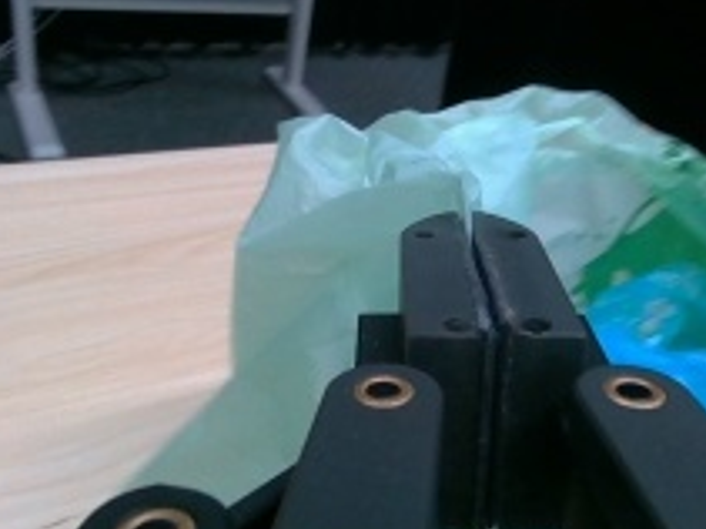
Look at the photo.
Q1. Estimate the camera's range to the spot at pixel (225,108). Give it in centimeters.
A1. 210.5 centimeters

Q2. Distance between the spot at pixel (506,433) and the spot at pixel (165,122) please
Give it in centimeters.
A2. 200.4 centimeters

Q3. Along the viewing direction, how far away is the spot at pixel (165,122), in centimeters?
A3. 197.4 centimeters

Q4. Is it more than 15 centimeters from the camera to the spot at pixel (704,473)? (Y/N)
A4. N

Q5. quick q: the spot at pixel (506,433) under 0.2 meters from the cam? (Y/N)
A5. Y

